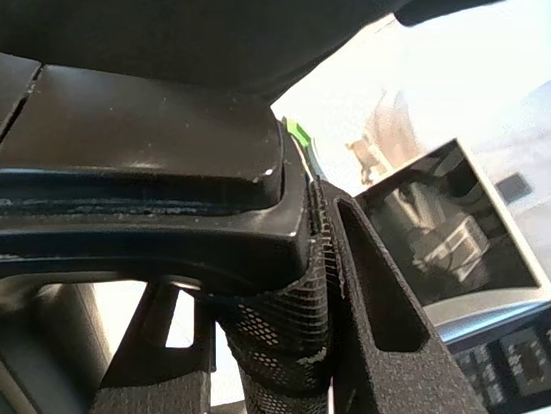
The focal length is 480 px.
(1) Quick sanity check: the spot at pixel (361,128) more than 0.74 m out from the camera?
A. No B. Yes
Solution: B.
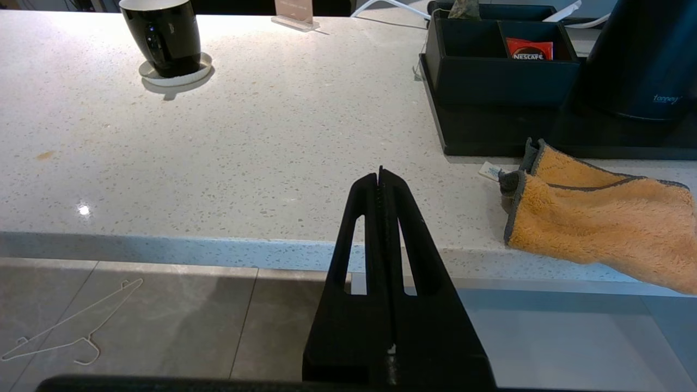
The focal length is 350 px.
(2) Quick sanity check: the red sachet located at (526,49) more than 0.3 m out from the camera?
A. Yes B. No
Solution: A.
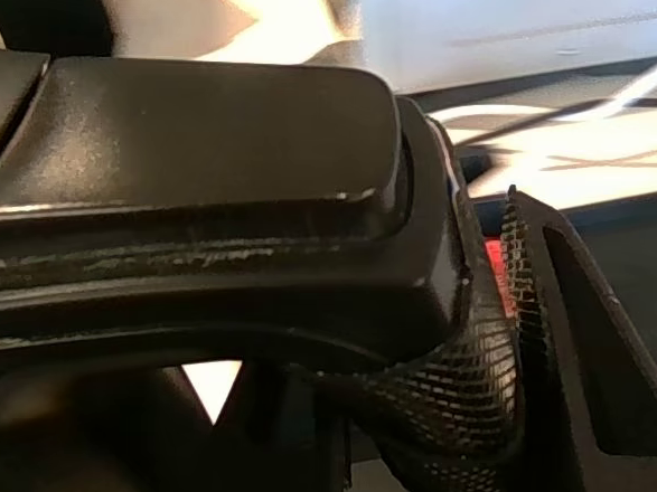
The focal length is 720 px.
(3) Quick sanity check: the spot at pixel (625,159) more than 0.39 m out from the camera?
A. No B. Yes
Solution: B.
